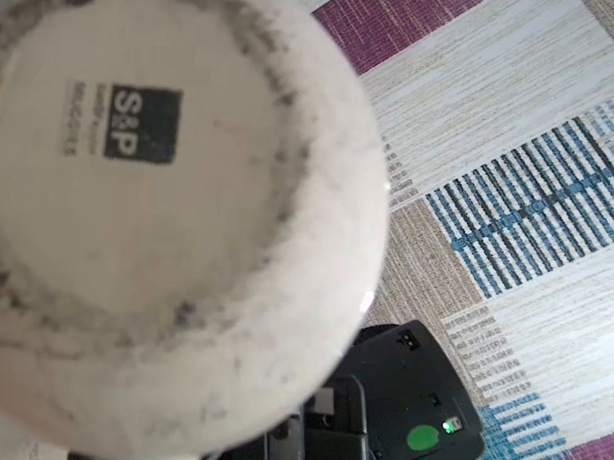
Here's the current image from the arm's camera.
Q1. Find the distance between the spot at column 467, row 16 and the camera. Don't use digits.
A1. Seventy-four centimetres

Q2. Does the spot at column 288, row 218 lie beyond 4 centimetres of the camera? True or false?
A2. True

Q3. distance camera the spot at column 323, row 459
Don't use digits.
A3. Seventeen centimetres

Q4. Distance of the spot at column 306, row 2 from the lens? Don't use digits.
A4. Seventy-five centimetres

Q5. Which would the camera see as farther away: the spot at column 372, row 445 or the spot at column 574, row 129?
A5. The spot at column 574, row 129

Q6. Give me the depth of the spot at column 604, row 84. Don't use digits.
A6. Seventy-three centimetres

